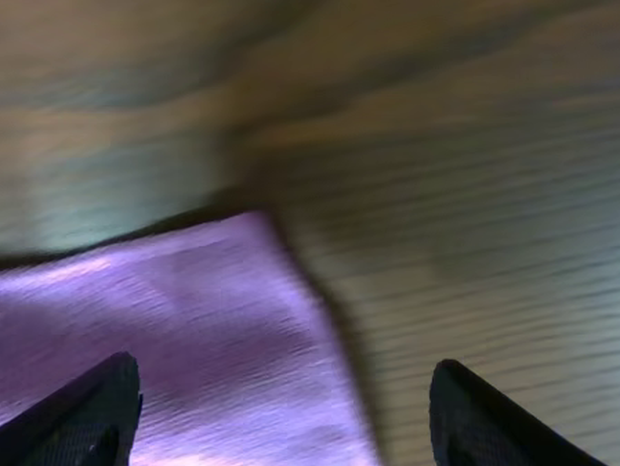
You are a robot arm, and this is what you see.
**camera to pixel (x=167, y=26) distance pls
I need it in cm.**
9.9

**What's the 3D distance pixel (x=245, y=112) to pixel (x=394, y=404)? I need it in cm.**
9.1

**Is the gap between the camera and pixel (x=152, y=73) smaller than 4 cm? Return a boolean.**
False

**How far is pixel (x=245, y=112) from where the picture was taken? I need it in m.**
0.106

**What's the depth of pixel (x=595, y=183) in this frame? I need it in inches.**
4.7

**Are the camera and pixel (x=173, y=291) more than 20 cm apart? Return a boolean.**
False

